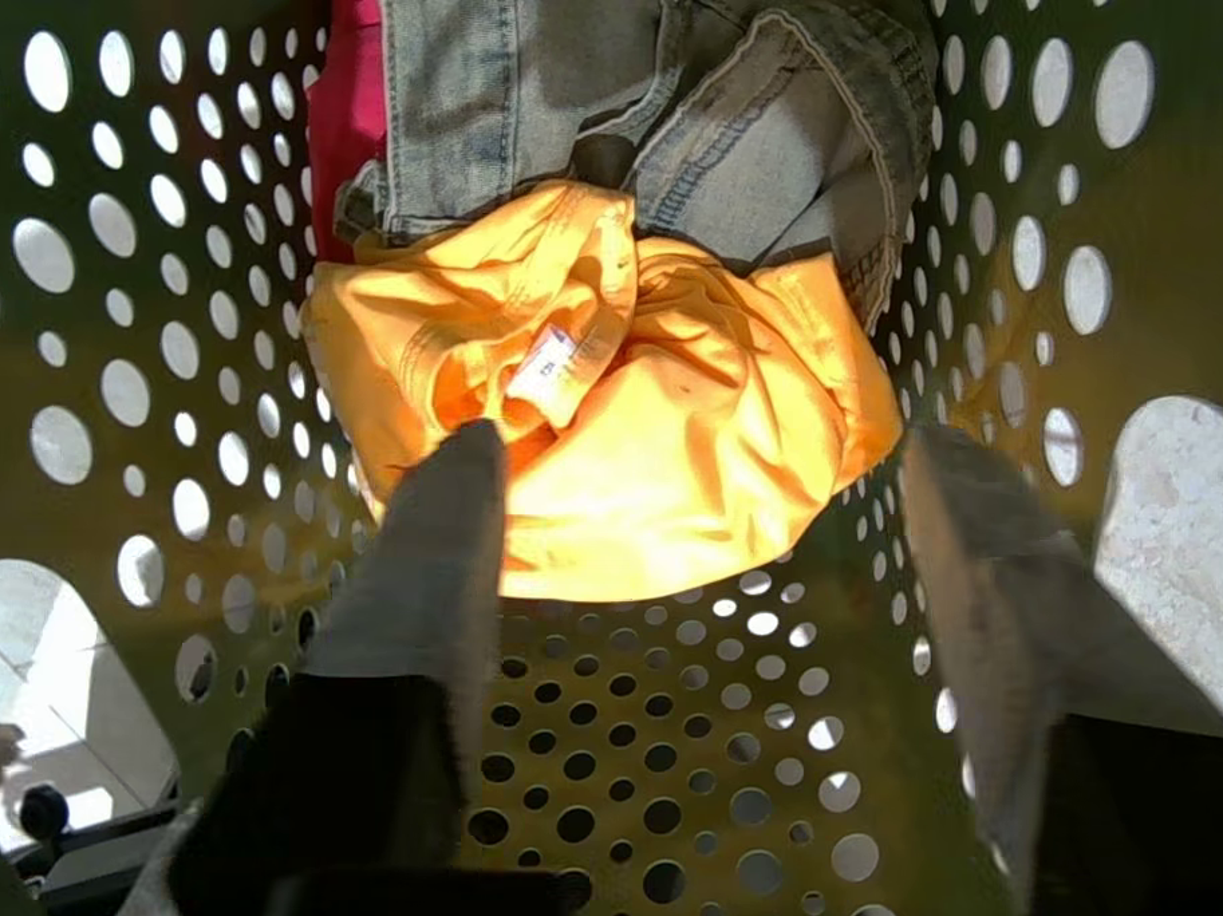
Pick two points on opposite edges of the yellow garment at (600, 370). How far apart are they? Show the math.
Actual span ~ 16.5 cm
Edges: (541, 185), (672, 593)
Apparent span = sqrt((672 - 541)**2 + (593 - 185)**2) = 429 px
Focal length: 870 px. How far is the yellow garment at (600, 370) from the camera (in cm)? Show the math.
Distance from the camera = focal length * actual span / apparent span = 870 * 16.5 / 429 = 33.5 cm
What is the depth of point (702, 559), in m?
0.35
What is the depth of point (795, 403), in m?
0.33
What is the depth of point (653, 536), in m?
0.34
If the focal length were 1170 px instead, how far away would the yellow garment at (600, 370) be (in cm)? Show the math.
Distance from the camera = focal length * actual span / apparent span = 1170 * 16.5 / 429 = 45.0 cm
